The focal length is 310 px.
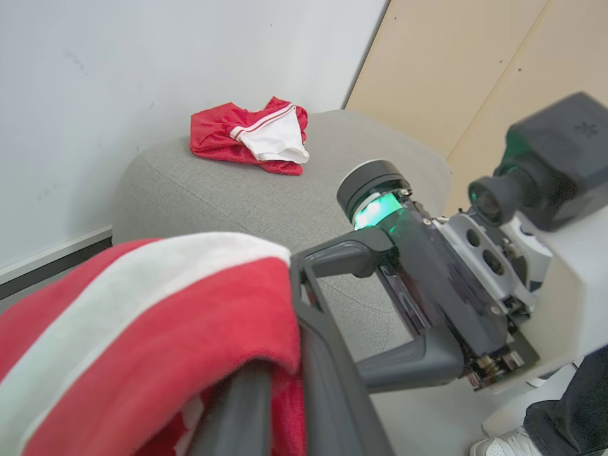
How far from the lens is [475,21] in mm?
1347

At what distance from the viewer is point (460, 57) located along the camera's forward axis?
142.0 centimetres

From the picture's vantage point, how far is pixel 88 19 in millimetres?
459

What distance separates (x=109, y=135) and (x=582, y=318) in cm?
72.4

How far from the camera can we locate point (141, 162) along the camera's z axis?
0.529 m

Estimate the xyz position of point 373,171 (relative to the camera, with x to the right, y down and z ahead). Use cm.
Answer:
(4.1, -3.3, 18.8)

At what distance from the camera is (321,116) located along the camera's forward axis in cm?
94.6

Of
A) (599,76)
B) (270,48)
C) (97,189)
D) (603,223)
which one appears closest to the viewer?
(603,223)

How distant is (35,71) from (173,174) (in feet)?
0.814

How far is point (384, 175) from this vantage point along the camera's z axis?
185mm

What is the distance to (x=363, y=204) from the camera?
0.187m

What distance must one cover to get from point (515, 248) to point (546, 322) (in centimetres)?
3.0

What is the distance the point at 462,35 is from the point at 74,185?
1576 millimetres

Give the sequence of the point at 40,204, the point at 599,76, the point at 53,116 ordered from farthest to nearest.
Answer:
the point at 599,76, the point at 40,204, the point at 53,116

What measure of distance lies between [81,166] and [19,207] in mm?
131

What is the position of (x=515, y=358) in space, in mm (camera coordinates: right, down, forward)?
(86, 53, 128)

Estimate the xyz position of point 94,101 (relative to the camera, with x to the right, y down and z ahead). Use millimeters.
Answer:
(-381, -233, 533)

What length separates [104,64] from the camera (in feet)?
1.694

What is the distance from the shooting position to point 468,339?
0.128m

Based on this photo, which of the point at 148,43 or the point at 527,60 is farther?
the point at 527,60

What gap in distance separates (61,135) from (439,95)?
1.526 meters

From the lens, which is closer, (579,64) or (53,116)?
(53,116)

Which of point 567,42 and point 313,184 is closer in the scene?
point 313,184
